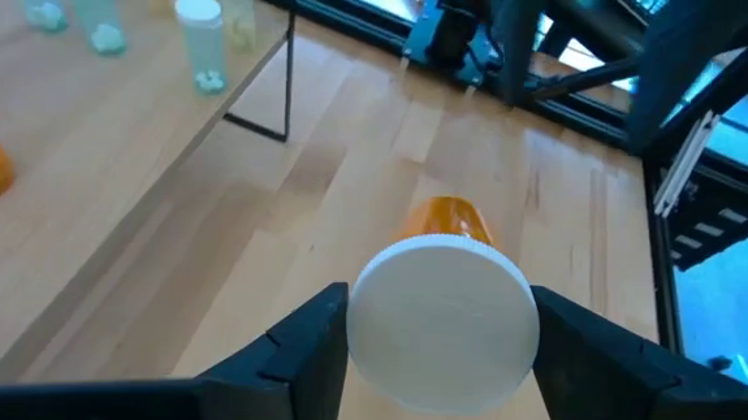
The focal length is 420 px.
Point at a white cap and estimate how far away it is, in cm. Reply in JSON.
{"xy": [441, 327], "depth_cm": 9.7}
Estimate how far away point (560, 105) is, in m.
0.665
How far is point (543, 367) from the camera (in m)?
0.096
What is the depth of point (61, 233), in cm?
23.1
